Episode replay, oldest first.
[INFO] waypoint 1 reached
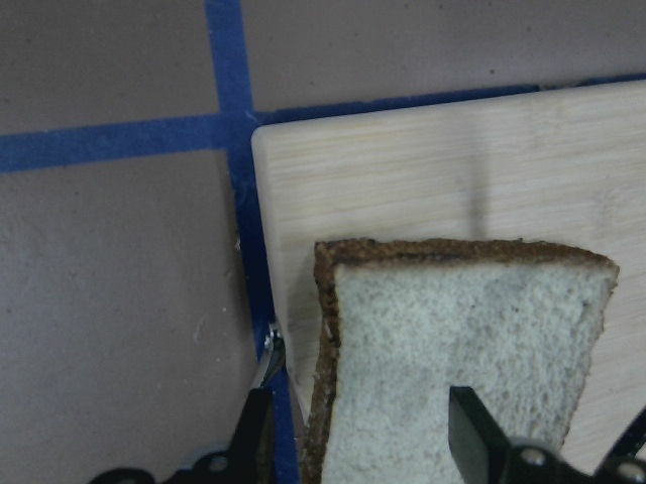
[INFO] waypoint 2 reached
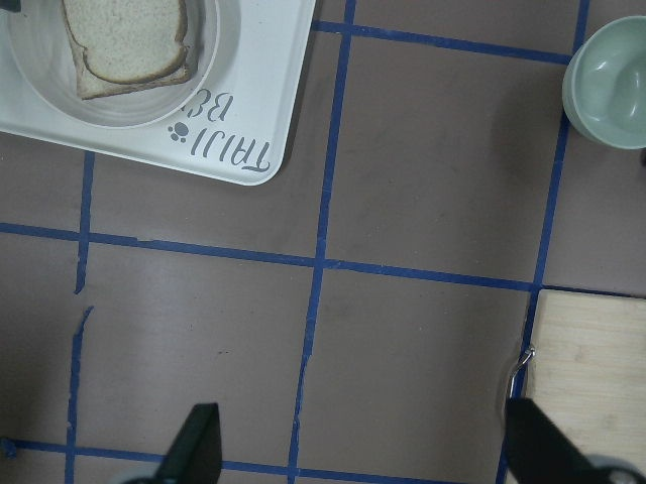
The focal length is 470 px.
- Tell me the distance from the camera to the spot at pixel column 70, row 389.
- 50.1 centimeters.
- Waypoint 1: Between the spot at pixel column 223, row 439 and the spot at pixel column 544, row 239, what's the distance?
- 13.8 centimeters.
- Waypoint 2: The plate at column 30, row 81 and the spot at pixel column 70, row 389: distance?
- 32.1 centimeters.
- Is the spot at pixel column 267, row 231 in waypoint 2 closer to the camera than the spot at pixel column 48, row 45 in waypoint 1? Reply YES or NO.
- NO.
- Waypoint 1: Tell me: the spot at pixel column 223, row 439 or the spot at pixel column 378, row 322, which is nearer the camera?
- The spot at pixel column 378, row 322.
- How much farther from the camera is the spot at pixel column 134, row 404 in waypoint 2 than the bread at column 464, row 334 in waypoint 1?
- 35.4 centimeters.
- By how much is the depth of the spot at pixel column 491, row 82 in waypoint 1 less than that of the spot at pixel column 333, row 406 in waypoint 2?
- 35.8 centimeters.
